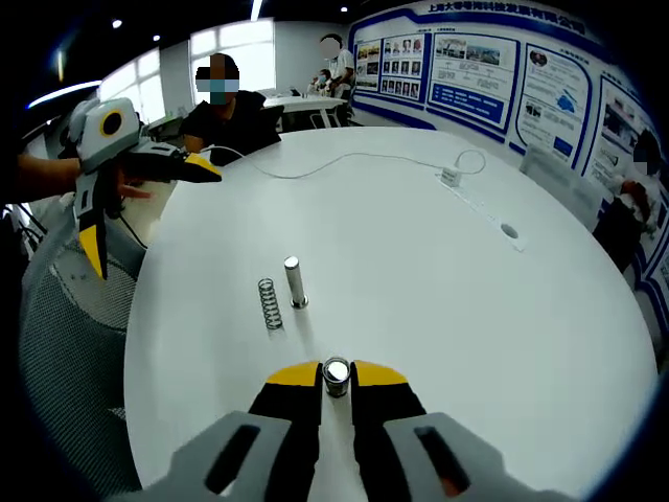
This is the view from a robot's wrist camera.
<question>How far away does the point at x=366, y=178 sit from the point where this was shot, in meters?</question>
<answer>I'd say 0.403 m.</answer>
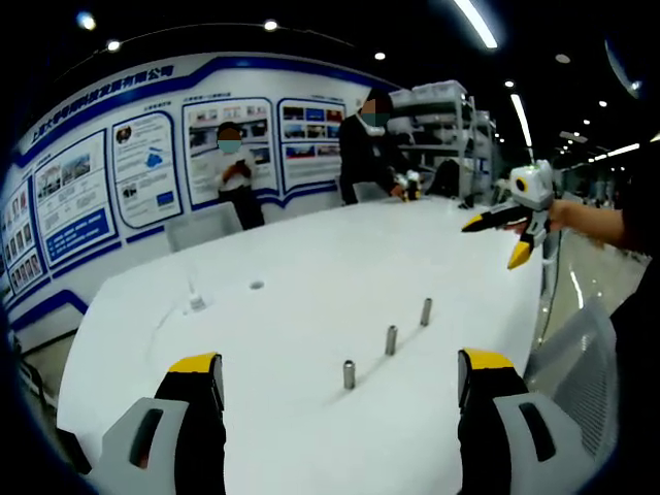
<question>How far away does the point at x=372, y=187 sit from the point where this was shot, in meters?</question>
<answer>I'd say 1.531 m.</answer>
